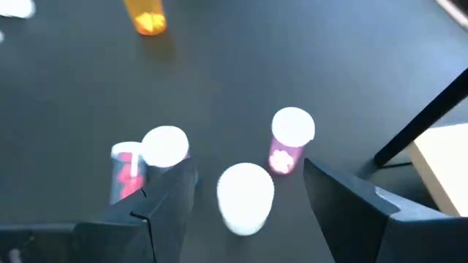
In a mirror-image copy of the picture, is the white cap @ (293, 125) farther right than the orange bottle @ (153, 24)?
No

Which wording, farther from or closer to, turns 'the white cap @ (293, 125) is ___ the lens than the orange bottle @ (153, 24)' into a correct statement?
Closer to

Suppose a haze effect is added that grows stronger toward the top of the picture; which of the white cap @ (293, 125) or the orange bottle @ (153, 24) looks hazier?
The orange bottle

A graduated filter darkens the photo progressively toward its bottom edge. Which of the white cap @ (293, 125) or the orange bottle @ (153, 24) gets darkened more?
The white cap

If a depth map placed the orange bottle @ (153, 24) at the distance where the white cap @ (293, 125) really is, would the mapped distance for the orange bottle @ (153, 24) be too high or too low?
Too low

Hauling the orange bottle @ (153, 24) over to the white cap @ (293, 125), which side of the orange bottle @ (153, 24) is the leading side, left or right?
Right

